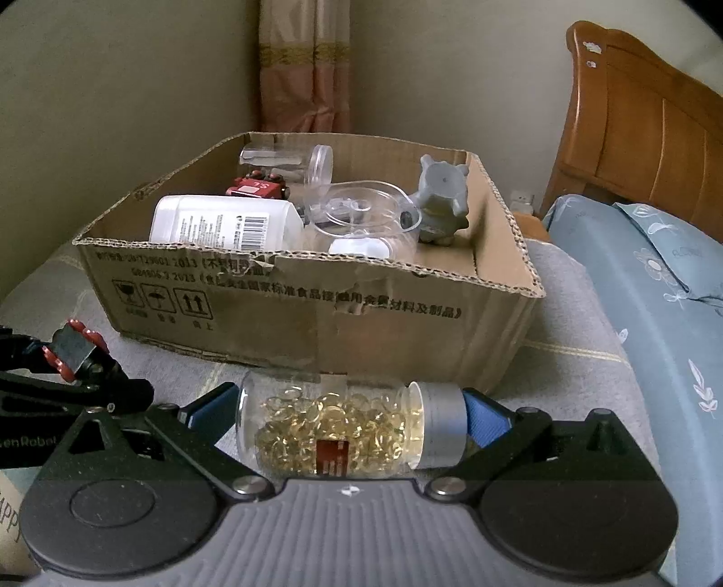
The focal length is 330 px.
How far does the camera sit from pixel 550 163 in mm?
941

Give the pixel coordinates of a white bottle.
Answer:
(226, 224)

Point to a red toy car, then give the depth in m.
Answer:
[260,188], 0.268 m

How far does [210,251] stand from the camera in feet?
0.446

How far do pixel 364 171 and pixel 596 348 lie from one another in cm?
27.9

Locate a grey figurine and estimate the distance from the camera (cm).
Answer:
[440,197], 20.8 cm

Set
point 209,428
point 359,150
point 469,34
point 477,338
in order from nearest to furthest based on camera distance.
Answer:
point 209,428 < point 477,338 < point 359,150 < point 469,34

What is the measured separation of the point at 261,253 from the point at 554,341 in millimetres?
206

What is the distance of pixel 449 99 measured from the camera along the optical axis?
897 millimetres

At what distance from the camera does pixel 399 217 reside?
0.757 feet

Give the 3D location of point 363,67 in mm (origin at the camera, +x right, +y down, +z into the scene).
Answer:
(44, -776, 878)

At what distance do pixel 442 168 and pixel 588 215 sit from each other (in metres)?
0.753

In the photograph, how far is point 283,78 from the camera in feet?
2.197

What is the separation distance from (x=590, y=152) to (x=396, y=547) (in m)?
1.100

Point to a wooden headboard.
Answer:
[641, 118]

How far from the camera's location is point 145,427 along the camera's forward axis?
0.246 feet

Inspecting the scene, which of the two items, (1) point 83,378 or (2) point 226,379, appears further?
(2) point 226,379

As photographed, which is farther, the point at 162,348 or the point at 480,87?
the point at 480,87

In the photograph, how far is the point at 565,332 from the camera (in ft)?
0.721

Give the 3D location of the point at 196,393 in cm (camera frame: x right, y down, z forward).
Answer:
(-8.5, 4.7, 16.9)

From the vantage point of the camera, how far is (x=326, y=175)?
1.013 feet
